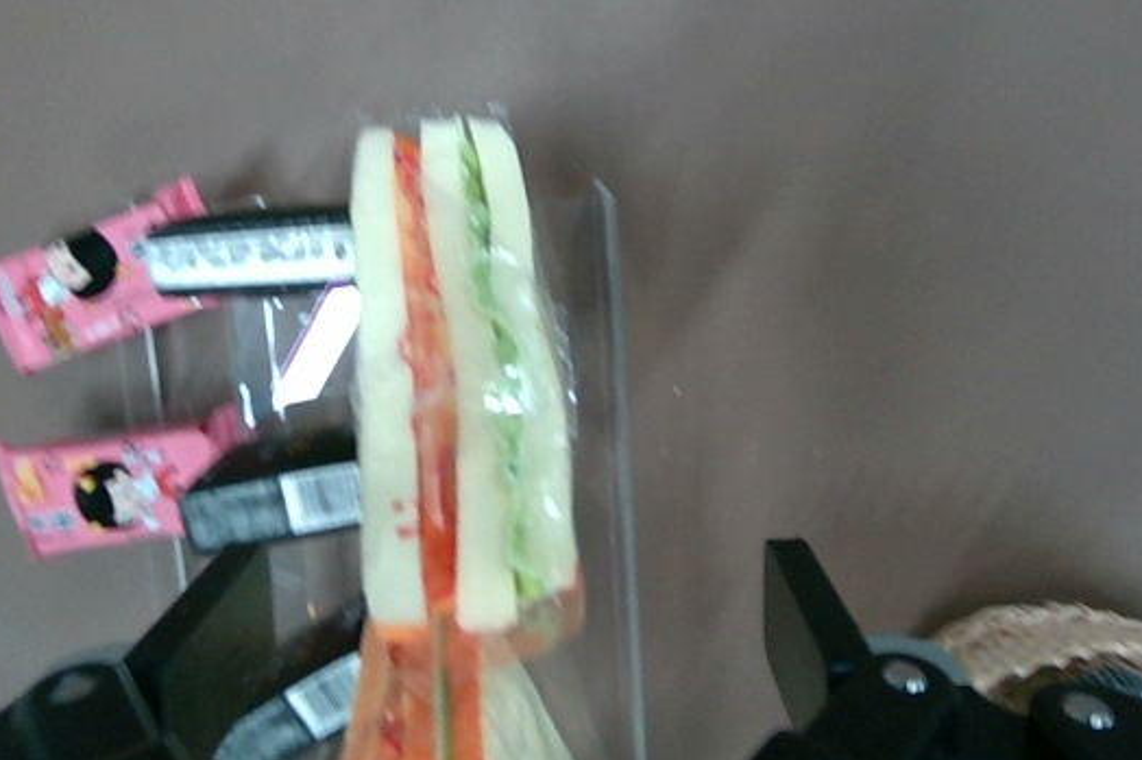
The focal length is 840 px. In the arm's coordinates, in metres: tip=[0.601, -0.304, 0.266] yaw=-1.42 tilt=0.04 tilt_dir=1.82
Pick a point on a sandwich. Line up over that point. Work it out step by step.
Sandwich: at (463, 369)
Going straight down, the gripper lands at: (548, 448)
Error right in the image ≈ -0.021 m
Error up in the image ≈ 0.018 m
Image right, in the arm's axes = (cos(yaw), sin(yaw)) = (cos(-1.42), sin(-1.42)) = (0.150, -0.989)
Image up, in the arm's axes = (-sin(yaw), cos(yaw)) = (0.989, 0.150)
Move = error right × image right + error up × image up = -0.021 × (0.150, -0.989) + 0.018 × (0.989, 0.150) = (0.015, 0.023) m
Goal = tip + move = (0.601, -0.304) + (0.015, 0.023) = (0.616, -0.281) m
Distance to move = √(0.015² + 0.023²) = 0.027 m
Already lined up (within 0.02 m)? 0.027 ≥ 0.02, so no
